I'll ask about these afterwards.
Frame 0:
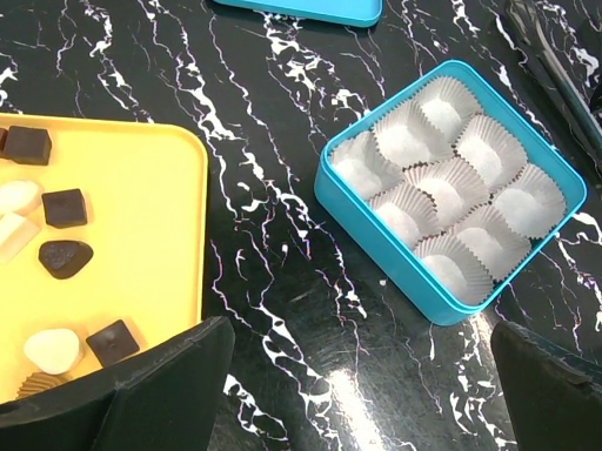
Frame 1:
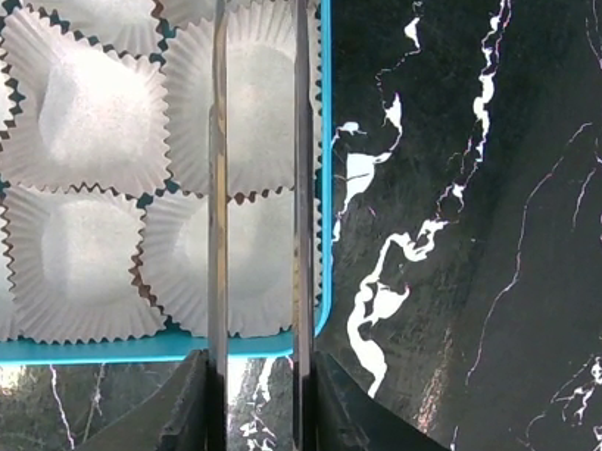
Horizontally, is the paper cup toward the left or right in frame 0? right
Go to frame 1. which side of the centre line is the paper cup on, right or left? left
